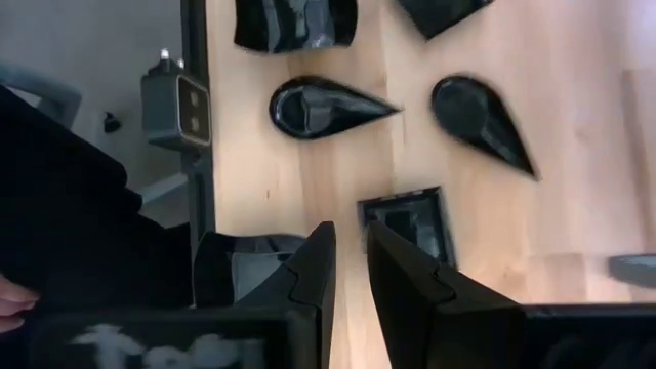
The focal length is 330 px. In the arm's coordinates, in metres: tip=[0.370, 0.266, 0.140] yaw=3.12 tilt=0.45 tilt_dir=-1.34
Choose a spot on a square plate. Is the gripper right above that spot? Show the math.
Square plate: pixel (407, 221)
Spot straight below the gripper: (363, 223)
Offset right in the picture ~ 0.032 m
Offset up in the picture ~ 0.002 m
Picture right, in the arm's axes = (cos(yaw), sin(yaw)) = (cos(3.12), sin(3.12)) = (-1.000, 0.022)
Picture up, in the arm's axes = (-sin(yaw), cos(yaw)) = (-0.022, -1.000)
Move = offset right * picture right + offset up * picture up = 0.032 * (-1.000, 0.022) + 0.002 * (-0.022, -1.000) = (-0.032, -0.001) m
New position = tip + move = (0.370, 0.266) + (-0.032, -0.001) = (0.338, 0.265) m
Distance to move = sqrt((-0.032)**2 + (-0.001)**2) = 0.032 m
Lined up (within 0.02 m)? 0.032 >= 0.02, so no
